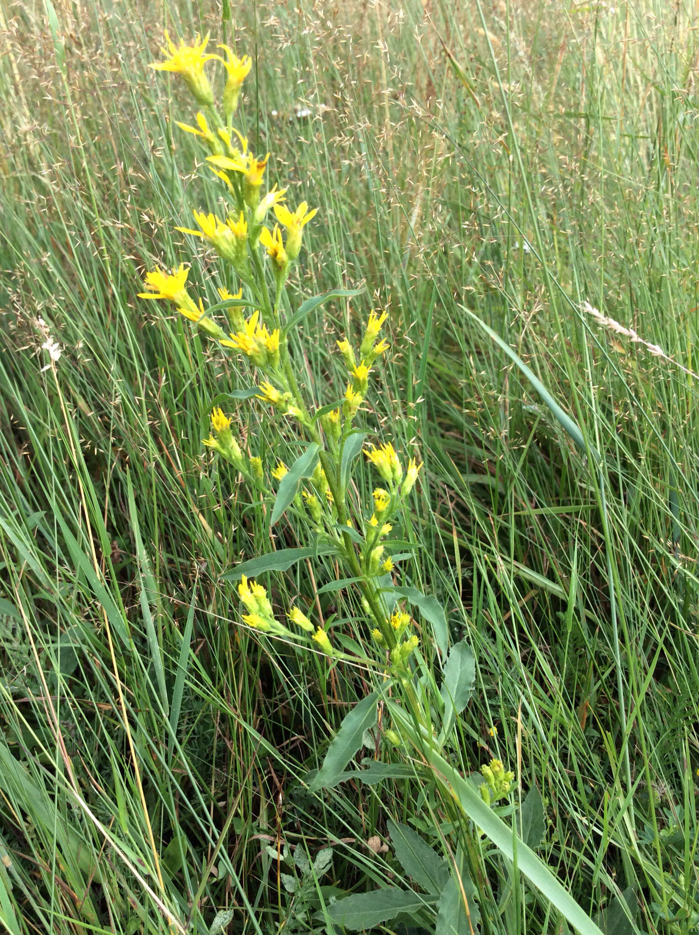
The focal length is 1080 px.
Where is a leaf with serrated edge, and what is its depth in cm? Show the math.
Location: (346, 743)
Edge pixels: (316, 791), (375, 692)
Size in pixels = sqrt((375 - 316)^2 + (791 - 692)^2) = 115 px
True size ≈ 3.1 cm
Distance from the camera = focal length * true size / size in pixels = 1080 * 3.1 / 115 = 29.1 cm
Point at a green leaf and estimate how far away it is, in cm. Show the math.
Location: (540, 391)
Edge pixels: (467, 308), (598, 462)
Size in pixels = sqrt((598 - 467)^2 + (462 - 308)^2) = 202 px
True size ≈ 6.6 cm
Distance from the camera = focal length * true size / size in pixels = 1080 * 6.6 / 202 = 35.3 cm
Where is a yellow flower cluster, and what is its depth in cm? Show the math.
Location: (242, 212)
Edge pixels: (206, 38), (259, 366)
Size in pixels = sqrt((259 - 206)^2 + (366 - 38)^2) = 332 px
True size ≈ 8.5 cm
Distance from the camera = focal length * true size / size in pixels = 1080 * 8.5 / 332 = 27.7 cm
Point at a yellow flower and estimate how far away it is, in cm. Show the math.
Location: (222, 236)
Edge pixels: (194, 217), (244, 249)
Size in pixels = sqrt((244 - 194)^2 + (249 - 217)^2) = 59 px
True size ≈ 1.5 cm
Distance from the camera = focal length * true size / size in pixels = 1080 * 1.5 / 59 = 27.5 cm
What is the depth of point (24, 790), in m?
0.330
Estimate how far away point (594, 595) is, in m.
0.400
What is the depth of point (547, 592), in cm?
40.1
